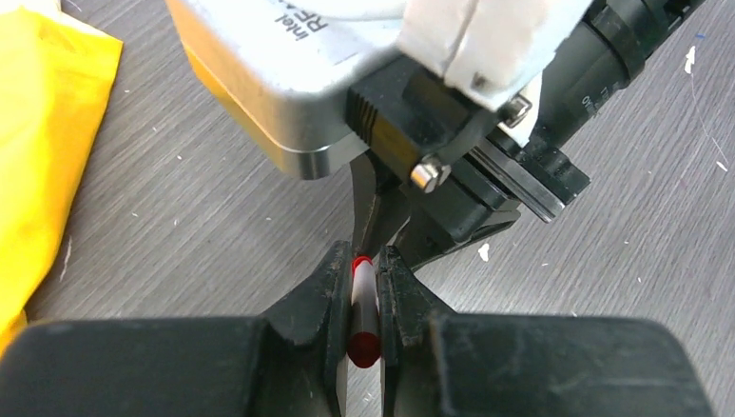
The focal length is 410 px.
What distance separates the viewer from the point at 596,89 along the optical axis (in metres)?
0.121

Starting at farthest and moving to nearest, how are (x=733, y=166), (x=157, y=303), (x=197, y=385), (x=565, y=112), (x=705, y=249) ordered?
(x=733, y=166) → (x=705, y=249) → (x=157, y=303) → (x=565, y=112) → (x=197, y=385)

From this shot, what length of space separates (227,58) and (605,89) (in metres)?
0.113

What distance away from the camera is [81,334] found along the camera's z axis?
34mm

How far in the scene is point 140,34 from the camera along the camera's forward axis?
28.6 cm

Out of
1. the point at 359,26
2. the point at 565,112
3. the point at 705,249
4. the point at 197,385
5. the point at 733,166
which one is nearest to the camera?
the point at 197,385

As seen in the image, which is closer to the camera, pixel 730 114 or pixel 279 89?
pixel 279 89

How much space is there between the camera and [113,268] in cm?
23.1

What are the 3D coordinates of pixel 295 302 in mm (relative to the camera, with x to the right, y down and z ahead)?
(-16, 21, 91)

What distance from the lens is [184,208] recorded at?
246 mm

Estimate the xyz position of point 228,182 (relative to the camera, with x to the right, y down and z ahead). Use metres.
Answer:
(-0.085, -0.016, 0.253)

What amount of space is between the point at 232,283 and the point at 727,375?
0.940ft

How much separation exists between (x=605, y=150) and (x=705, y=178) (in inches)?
2.76

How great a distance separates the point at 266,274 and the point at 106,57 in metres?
0.179

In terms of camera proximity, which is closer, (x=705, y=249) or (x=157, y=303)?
(x=157, y=303)

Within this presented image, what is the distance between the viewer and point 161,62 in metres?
0.279

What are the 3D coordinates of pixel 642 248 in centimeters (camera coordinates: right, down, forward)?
(17.3, 2.5, 25.5)

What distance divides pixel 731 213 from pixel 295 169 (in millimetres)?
321

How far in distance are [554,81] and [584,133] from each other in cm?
18.9

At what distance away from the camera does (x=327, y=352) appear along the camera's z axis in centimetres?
7.6

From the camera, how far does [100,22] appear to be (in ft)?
0.944

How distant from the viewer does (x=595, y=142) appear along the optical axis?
0.915 ft

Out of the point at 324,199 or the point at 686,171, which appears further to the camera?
the point at 686,171
